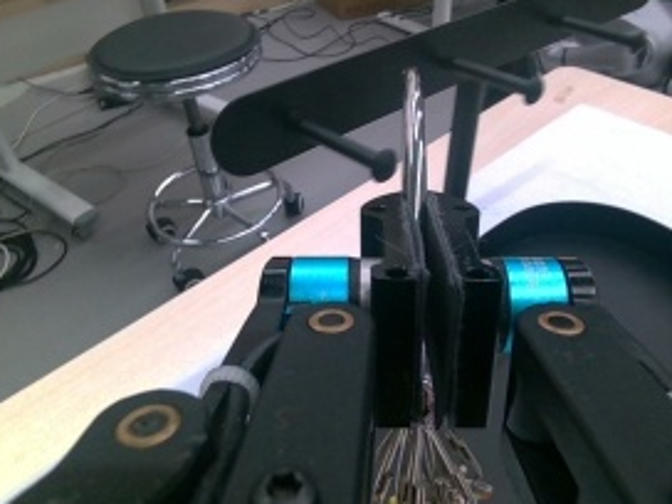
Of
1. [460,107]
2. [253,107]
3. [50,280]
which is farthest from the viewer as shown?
[50,280]

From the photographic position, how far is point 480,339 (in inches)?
3.25

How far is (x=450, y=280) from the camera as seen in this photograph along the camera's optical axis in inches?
3.29

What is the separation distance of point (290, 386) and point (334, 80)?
0.123 meters

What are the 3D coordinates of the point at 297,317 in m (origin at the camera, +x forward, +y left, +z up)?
(0.076, 0.005, -0.009)

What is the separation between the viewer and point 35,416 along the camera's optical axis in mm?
316

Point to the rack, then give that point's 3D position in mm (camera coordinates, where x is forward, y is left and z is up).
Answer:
(438, 75), at (189, -37, 64)

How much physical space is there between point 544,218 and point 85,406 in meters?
0.312

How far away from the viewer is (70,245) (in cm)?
137.9

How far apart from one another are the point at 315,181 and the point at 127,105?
822mm

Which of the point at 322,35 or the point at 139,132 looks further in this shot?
the point at 322,35

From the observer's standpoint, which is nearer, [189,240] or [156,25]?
[156,25]

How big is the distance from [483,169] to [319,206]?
39.53 inches

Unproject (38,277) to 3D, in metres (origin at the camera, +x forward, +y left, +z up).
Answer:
(1.300, 0.697, -0.060)

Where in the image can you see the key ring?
(413, 134)

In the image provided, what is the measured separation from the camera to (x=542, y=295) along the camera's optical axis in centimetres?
8.3

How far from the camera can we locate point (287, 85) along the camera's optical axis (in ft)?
0.512

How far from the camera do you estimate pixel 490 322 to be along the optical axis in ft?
0.268

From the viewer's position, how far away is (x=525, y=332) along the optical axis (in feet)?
0.234
